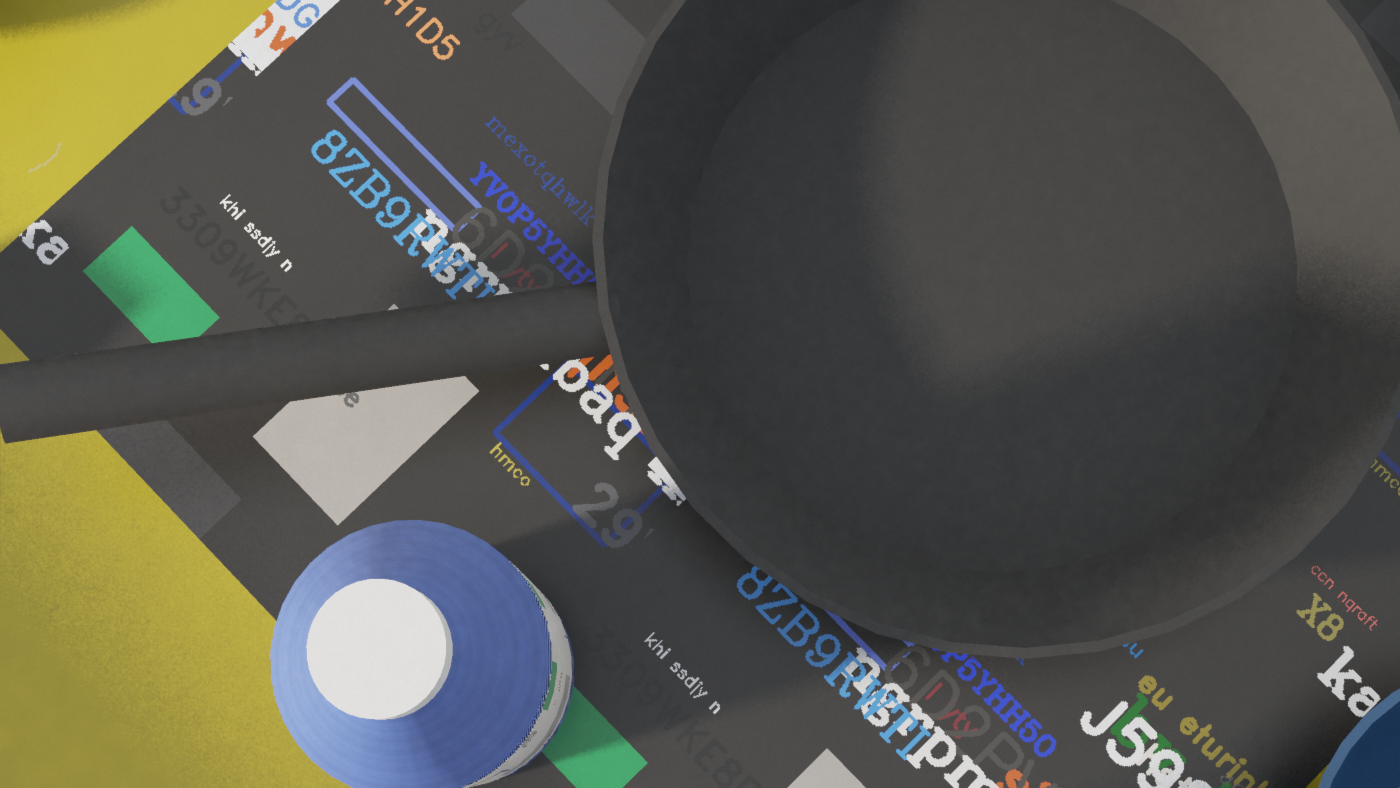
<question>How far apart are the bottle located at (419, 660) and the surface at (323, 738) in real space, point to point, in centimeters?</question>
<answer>About 5.3 centimeters apart.</answer>
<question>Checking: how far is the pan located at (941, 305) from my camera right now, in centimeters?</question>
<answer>Roughly 66.6 centimeters from the viewpoint.</answer>
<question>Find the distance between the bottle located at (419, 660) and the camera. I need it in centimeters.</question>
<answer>47.2 centimeters from the camera.</answer>
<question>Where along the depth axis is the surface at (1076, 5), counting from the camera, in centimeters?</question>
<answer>68.1 centimeters or so.</answer>
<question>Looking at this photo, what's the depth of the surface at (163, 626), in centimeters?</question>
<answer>Somewhere near 65.5 centimeters.</answer>
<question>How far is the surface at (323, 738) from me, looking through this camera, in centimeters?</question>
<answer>I'd estimate 51.1 centimeters.</answer>
